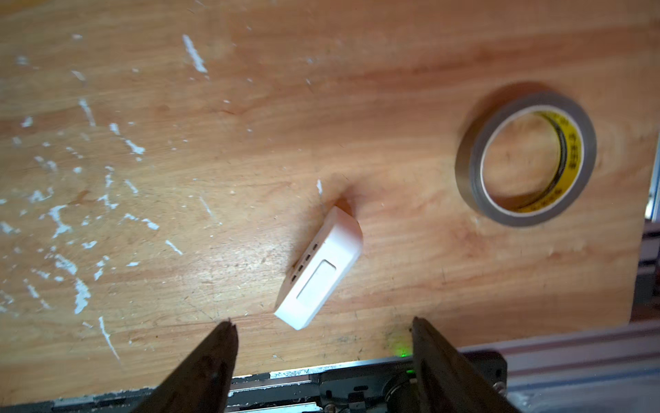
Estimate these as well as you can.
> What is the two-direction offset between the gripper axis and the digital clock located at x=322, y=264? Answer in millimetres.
Left: 2 millimetres, down: 23 millimetres.
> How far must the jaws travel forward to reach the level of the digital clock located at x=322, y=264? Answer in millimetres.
67 millimetres.
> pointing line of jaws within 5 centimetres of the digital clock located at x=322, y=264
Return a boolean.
True
